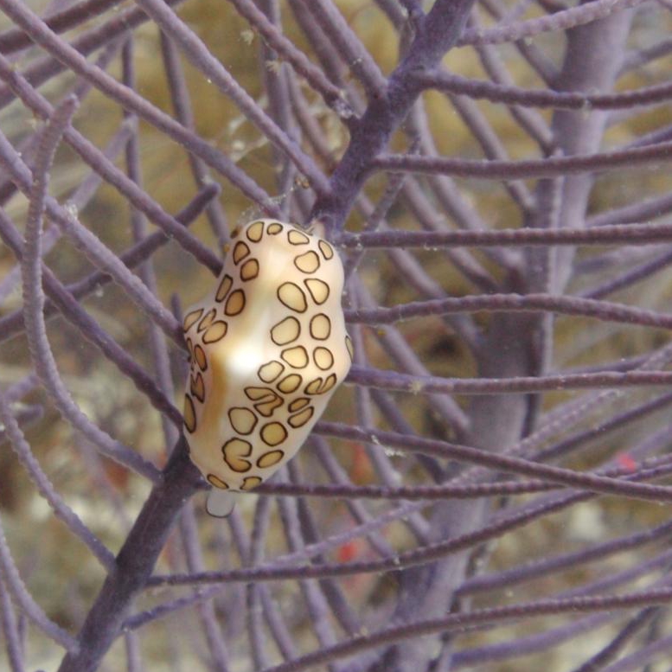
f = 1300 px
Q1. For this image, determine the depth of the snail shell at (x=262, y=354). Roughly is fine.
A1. It's about 12 cm away.

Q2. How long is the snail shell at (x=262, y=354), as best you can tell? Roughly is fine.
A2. About 3 cm.

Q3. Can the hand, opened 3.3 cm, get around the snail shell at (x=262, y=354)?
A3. Yes.

